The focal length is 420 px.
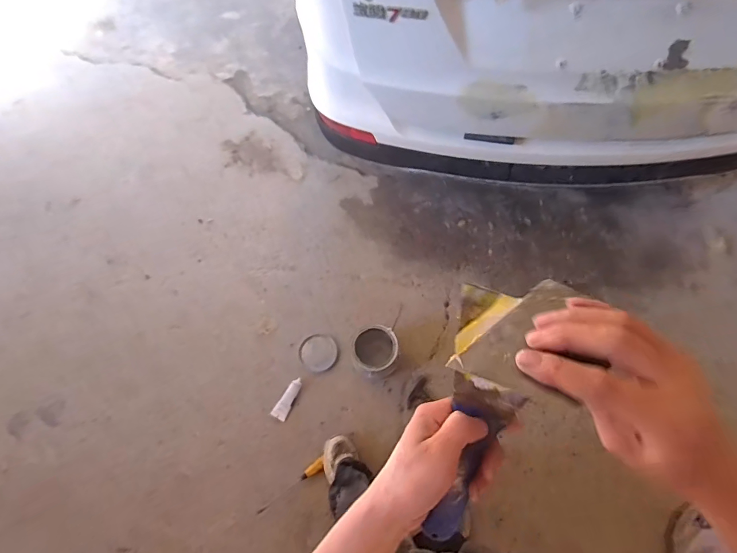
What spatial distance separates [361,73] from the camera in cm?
117.7

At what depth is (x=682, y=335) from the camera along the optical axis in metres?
1.461

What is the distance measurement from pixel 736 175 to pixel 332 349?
1.923 meters

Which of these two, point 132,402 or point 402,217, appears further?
point 402,217

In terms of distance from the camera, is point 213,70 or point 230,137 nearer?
point 230,137

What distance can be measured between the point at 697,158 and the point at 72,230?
240.2cm

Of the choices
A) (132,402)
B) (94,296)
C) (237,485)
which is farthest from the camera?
(94,296)

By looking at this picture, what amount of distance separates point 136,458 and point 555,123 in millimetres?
1697

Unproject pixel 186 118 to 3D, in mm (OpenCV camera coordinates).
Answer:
(-932, -812, 2177)

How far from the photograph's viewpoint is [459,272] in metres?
1.662

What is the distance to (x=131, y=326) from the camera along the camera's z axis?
171.3 cm

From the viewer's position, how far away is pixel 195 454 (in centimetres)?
145.2

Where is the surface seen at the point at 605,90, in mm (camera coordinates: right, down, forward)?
(611, -478, 1074)

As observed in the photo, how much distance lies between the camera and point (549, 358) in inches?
9.88

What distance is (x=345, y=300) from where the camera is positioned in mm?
1685

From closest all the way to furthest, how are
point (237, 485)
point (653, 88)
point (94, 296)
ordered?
1. point (653, 88)
2. point (237, 485)
3. point (94, 296)

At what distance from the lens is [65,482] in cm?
144.9

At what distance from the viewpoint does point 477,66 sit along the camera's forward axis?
1056 millimetres

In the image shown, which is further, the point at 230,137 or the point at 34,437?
the point at 230,137

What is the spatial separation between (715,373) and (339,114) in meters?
1.632

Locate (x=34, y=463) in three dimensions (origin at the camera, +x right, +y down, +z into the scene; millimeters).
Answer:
(-1169, 653, 1490)

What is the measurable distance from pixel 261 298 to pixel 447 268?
74.7 cm

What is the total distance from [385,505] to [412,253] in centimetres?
147.3
